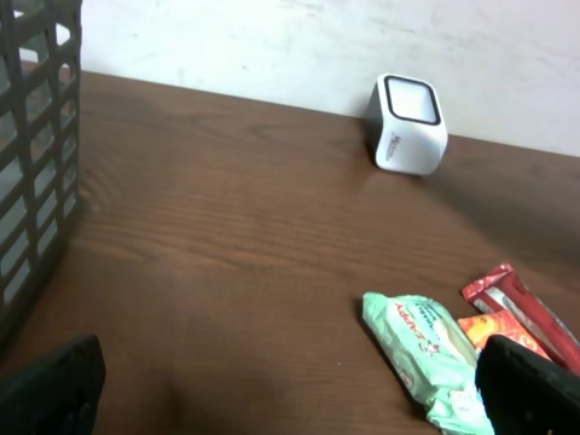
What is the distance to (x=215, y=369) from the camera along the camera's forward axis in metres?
0.248

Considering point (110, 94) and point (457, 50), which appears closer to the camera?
point (110, 94)

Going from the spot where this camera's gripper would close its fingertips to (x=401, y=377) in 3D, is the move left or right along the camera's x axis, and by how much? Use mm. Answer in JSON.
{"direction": "right", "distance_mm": 76}

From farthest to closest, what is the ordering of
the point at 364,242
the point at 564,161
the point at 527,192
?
the point at 564,161
the point at 527,192
the point at 364,242

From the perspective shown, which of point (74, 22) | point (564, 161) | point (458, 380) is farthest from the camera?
point (564, 161)

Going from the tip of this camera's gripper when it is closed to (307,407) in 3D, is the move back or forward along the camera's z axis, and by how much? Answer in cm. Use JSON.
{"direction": "forward", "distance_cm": 14.8}

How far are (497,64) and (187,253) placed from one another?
536 mm

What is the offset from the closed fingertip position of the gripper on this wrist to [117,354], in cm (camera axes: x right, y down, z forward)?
(-10.5, 5.1, 14.5)

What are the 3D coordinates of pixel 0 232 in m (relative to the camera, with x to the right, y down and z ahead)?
(-0.142, 0.007, 0.190)

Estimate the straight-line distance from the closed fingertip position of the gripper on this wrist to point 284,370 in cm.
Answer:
17.7

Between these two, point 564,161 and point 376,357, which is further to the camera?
point 564,161

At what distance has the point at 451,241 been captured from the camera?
41.8 cm

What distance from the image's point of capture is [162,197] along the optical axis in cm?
36.3

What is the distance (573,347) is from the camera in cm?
29.9

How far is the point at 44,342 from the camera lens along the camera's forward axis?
0.234m

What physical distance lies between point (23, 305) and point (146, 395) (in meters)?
0.092

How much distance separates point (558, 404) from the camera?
0.069m

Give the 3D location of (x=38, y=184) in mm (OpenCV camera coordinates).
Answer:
(-142, -19, 219)

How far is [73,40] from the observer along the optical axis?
0.211 metres

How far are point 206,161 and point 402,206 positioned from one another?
0.226m

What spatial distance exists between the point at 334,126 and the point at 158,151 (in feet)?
0.854

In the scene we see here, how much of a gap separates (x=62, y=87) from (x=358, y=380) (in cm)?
25.6

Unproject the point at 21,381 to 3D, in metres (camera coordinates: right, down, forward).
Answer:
(-0.050, 0.030, 0.072)

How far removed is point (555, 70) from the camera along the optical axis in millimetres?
594

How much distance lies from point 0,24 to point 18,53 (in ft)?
0.053

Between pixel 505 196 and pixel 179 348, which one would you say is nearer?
pixel 179 348

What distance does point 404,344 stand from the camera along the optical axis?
259mm
